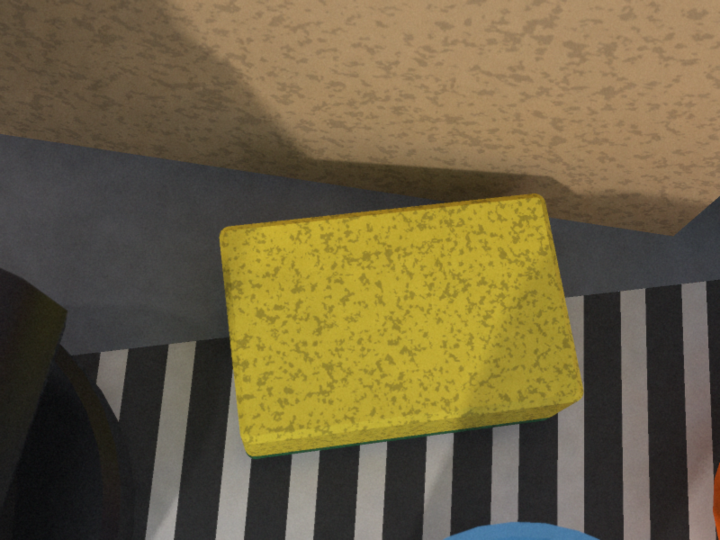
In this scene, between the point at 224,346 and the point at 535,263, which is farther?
the point at 224,346

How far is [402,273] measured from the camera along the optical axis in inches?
11.32

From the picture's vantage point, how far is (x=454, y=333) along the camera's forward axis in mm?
283

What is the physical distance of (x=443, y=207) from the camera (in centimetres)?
29.4

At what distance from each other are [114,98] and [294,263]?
7.3 centimetres

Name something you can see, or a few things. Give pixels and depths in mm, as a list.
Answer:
- sponge (396,324): 283 mm

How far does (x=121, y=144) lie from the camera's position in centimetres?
32.8

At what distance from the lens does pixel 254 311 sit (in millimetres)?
281

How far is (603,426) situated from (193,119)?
16.0 centimetres

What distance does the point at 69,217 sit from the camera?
1.072 ft

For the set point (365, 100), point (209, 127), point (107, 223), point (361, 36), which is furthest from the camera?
point (107, 223)

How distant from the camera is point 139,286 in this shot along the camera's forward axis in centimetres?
32.2

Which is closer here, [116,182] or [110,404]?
[110,404]

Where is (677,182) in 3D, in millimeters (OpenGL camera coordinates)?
(94, 26, -298)

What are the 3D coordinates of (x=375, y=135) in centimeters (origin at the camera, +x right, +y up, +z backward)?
(0.5, 4.0, -29.5)

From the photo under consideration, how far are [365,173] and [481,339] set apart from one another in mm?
72

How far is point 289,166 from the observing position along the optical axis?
326 mm

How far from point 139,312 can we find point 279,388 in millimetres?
67
